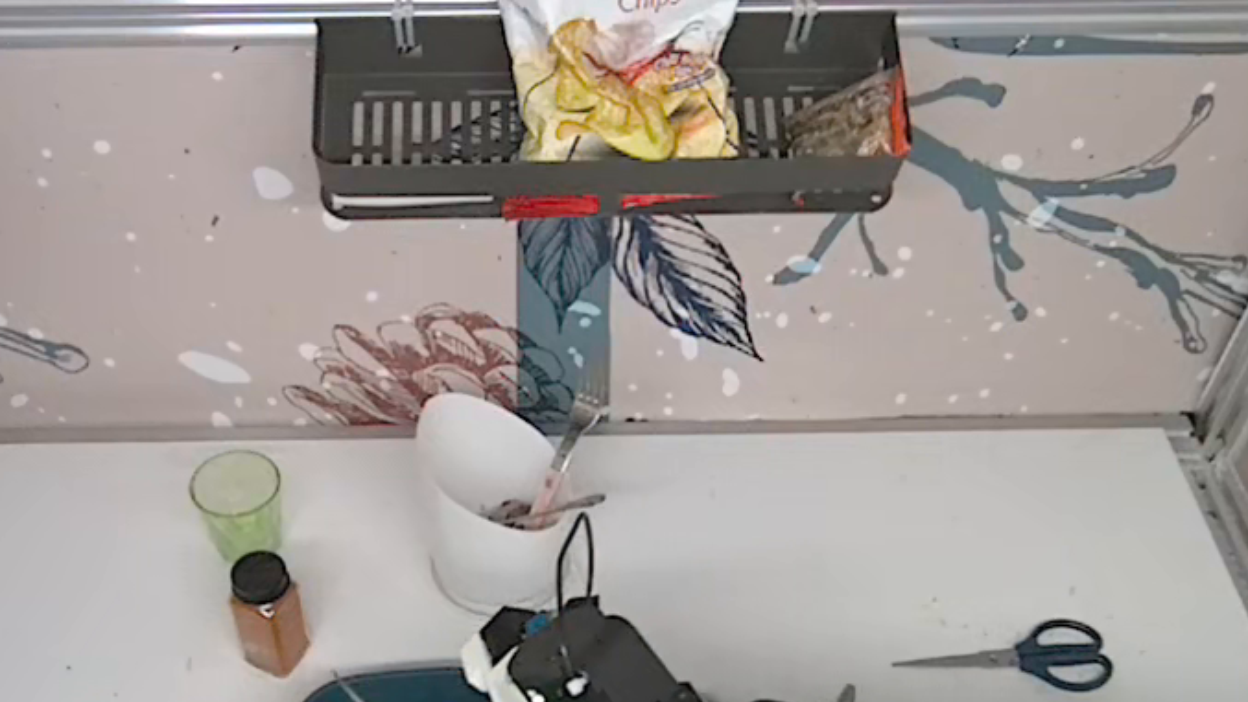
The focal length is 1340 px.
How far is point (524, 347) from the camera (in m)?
1.224
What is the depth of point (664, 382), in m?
1.243
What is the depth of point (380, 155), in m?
0.944
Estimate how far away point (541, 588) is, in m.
1.078
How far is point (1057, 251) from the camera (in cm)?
116.6
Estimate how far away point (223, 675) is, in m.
1.072
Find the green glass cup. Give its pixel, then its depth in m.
(242, 496), 1.107 m
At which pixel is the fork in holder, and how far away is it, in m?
(550, 507), 1.056 m
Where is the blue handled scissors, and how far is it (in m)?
(1070, 653), 1.070 m
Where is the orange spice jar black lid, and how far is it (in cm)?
(273, 631), 102.8 cm
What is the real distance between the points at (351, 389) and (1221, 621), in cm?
77.4
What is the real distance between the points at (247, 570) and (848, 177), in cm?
51.4
